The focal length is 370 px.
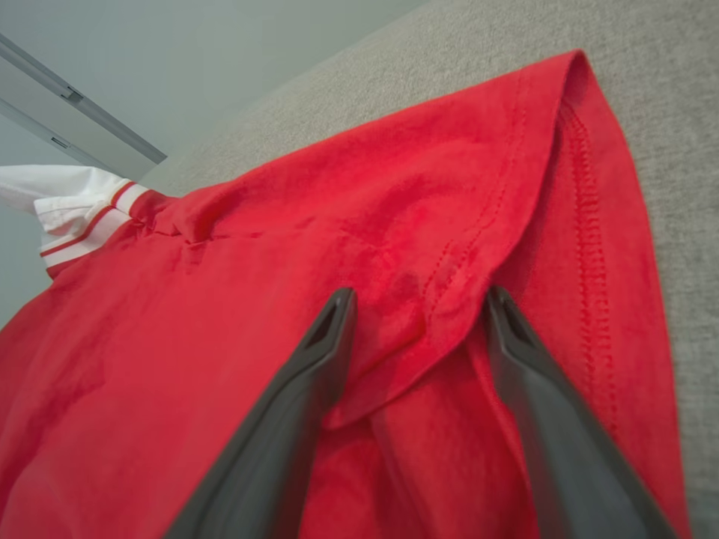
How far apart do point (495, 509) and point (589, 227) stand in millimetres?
72

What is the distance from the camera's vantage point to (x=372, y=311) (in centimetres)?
11.3

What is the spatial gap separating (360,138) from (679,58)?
0.363 ft

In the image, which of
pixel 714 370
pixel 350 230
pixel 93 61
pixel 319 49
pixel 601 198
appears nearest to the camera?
pixel 714 370

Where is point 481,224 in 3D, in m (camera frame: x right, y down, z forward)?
(0.036, -0.013, 0.105)

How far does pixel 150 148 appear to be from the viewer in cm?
98.2

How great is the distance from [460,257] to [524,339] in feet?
0.102

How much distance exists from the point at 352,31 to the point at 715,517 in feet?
2.107

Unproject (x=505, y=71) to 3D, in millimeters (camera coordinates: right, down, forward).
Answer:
(59, -80, 141)

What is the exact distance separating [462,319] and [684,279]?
51 millimetres

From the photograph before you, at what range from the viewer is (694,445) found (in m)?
0.061

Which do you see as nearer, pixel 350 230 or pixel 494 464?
pixel 494 464

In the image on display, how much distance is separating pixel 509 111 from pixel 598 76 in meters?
0.032

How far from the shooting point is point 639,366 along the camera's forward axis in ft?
0.234

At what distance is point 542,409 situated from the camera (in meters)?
0.066

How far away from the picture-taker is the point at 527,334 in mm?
80

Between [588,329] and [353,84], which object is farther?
[353,84]

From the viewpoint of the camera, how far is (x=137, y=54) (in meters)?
0.717

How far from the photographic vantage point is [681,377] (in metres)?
0.067

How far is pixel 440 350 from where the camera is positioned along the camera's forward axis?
0.310ft

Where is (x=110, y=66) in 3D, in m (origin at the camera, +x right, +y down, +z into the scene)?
(-0.490, -0.402, 0.765)

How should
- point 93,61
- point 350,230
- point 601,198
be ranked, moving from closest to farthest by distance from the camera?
1. point 601,198
2. point 350,230
3. point 93,61

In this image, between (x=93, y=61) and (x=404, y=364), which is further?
(x=93, y=61)
